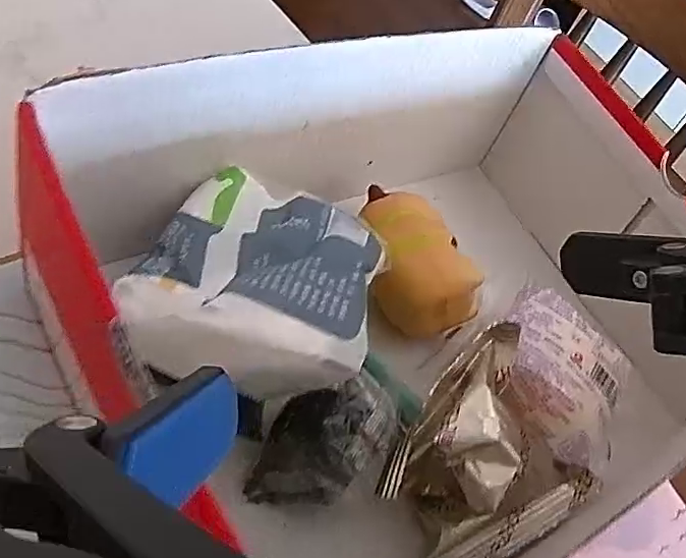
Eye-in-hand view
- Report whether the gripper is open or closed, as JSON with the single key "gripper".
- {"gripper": "open"}
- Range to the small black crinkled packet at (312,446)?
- about 11 inches
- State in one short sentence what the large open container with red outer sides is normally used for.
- It is normally used for storing or carrying things.
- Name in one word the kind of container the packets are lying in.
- Box
